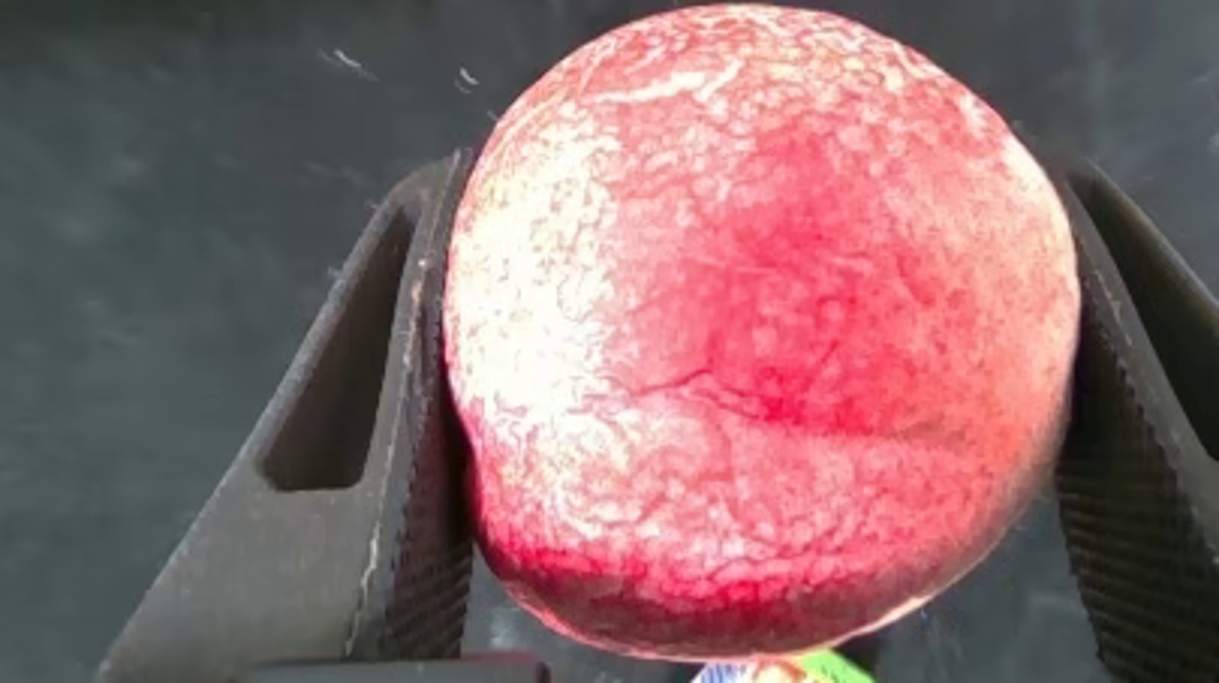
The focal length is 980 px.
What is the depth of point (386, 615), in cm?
7.3
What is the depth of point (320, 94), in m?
0.15
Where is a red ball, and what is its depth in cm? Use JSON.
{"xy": [759, 302], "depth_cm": 7.9}
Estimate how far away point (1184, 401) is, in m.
0.09
